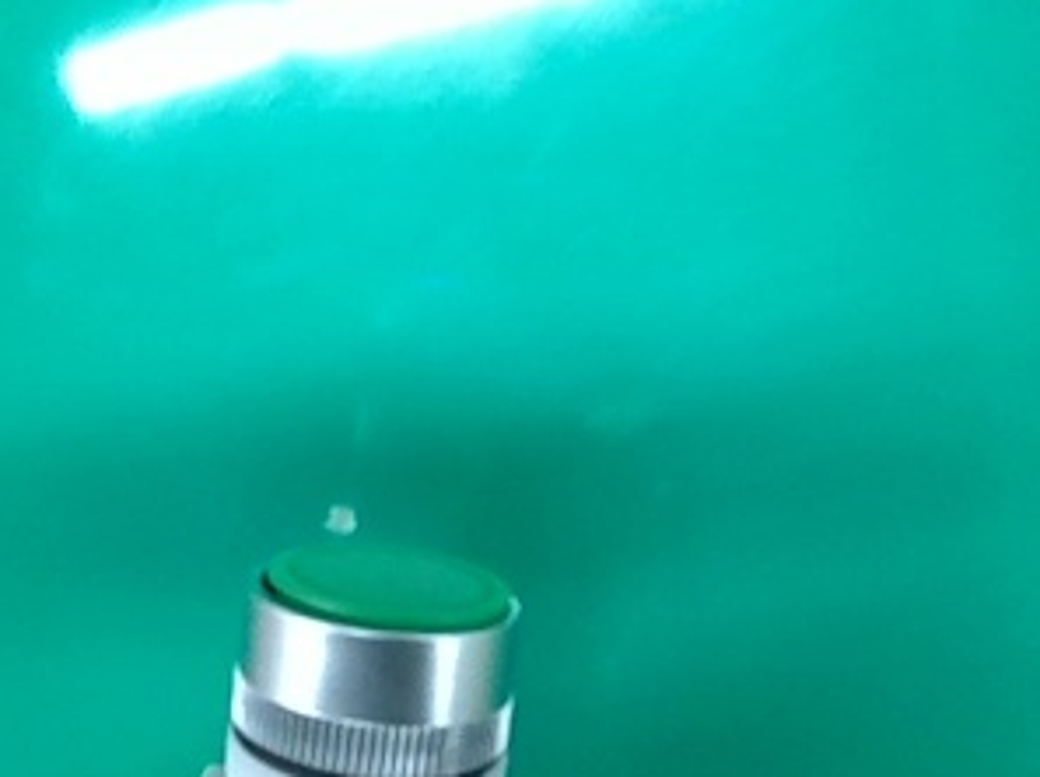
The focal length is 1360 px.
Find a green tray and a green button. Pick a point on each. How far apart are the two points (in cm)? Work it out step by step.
Green tray: at (849, 166), depth: about 19.4 cm
Green button: at (376, 586), depth: about 13.7 cm
Offset in the image plane: about 8.7 cm
Depth offset = 19.4 - 13.7 = 5.7 cm
Total distance = sqrt(offset in the image plane^2 + depth offset^2) = sqrt(8.7^2 + 5.7^2) = 10.4 cm
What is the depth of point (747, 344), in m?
0.199
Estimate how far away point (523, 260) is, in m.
0.197
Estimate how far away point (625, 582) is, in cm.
20.7
